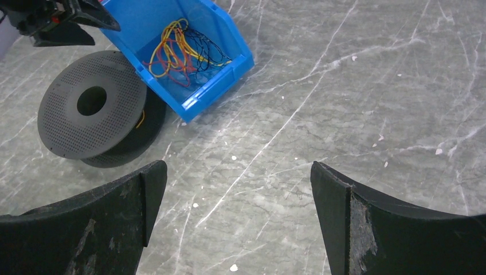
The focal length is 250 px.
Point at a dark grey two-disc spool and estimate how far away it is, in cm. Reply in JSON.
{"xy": [102, 112], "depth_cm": 39.7}
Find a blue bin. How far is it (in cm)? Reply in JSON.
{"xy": [144, 16], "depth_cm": 47.3}
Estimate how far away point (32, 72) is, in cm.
54.9
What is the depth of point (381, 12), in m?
0.449
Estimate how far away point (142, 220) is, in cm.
11.6
